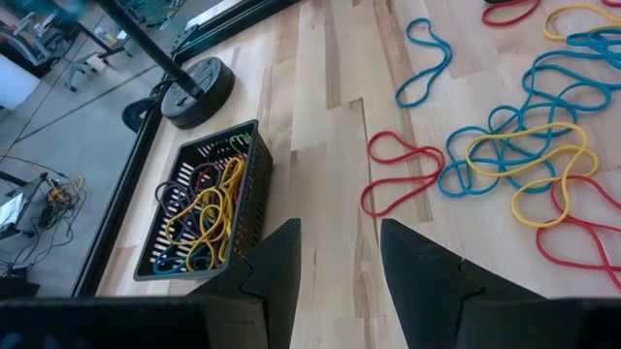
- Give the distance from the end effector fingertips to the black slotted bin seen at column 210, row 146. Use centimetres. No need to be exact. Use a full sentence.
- The distance separating the black slotted bin seen at column 210, row 146 from the fingertips is 27 cm.
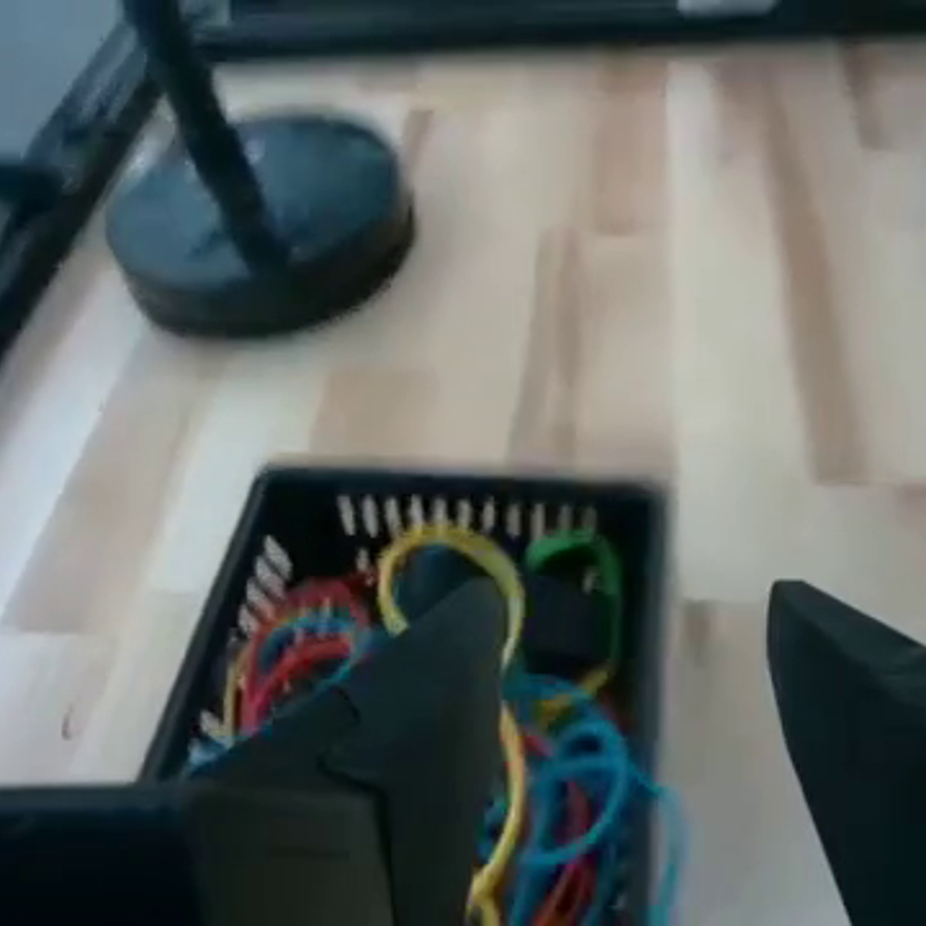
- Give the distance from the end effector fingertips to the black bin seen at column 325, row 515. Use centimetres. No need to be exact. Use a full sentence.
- The distance separating the black bin seen at column 325, row 515 from the fingertips is 15 cm.
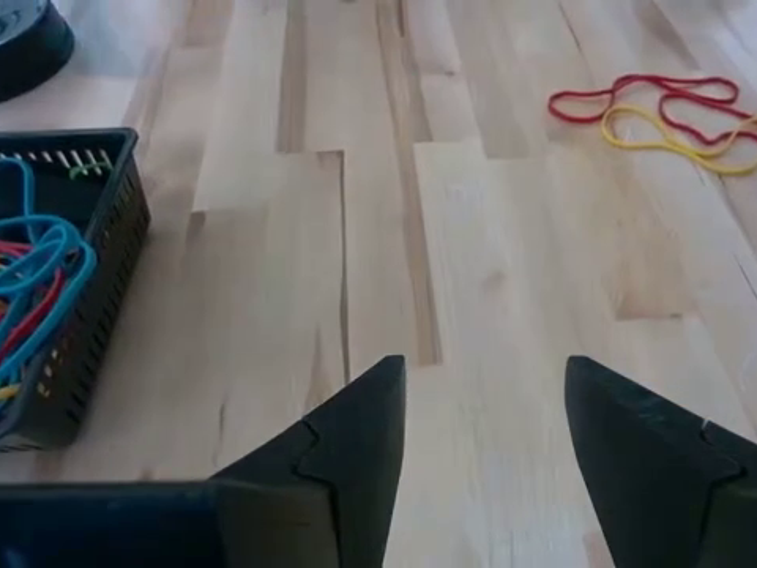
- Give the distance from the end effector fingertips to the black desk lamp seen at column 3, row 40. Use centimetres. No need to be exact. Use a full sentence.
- The distance separating the black desk lamp seen at column 3, row 40 from the fingertips is 42 cm.
